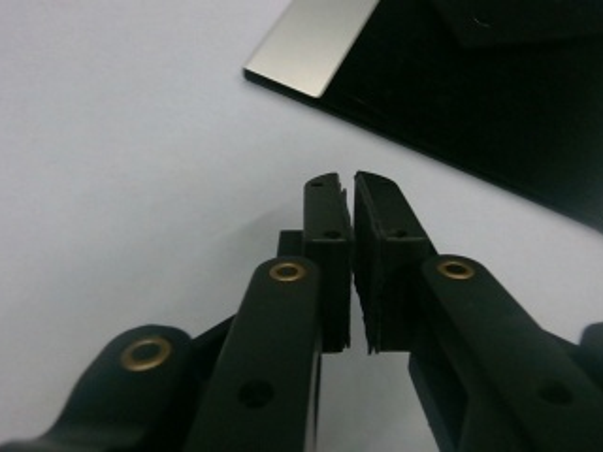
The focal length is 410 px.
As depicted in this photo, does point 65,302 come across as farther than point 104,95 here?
No

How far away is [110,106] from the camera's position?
141 mm

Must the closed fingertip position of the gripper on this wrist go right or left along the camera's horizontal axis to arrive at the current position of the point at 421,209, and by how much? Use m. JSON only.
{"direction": "right", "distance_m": 0.023}

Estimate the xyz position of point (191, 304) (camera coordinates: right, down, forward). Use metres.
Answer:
(-0.030, 0.022, 0.115)

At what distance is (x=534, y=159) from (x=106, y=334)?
14.6 cm

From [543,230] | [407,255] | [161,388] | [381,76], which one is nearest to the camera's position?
[161,388]

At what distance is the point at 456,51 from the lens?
15.7cm

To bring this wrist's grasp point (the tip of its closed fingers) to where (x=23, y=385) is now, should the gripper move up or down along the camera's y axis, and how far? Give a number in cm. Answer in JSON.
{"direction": "down", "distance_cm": 3.3}

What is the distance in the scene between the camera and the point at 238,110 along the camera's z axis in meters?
0.14

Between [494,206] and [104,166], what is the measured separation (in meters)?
0.13

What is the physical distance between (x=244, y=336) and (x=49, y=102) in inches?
4.90

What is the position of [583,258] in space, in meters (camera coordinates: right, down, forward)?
(0.090, 0.011, 0.125)

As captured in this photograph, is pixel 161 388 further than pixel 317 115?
No

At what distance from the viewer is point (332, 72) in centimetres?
15.0

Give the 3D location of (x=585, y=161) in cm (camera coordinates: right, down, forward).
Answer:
(10.0, -2.3, 13.9)

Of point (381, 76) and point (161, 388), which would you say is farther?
point (381, 76)

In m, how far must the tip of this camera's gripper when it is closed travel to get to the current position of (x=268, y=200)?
0.03

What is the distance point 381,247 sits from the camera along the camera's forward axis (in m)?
0.08

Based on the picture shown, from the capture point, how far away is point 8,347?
0.11m

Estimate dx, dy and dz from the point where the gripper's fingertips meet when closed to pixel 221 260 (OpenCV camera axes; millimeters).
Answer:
(-38, 3, 8)

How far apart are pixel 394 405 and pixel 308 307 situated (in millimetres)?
59

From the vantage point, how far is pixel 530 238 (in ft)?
0.42

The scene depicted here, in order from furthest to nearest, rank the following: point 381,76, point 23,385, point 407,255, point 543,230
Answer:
point 381,76 > point 543,230 > point 23,385 > point 407,255

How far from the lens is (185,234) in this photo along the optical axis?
12.3 centimetres

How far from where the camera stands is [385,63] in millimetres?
153

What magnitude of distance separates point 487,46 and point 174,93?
12.1 cm
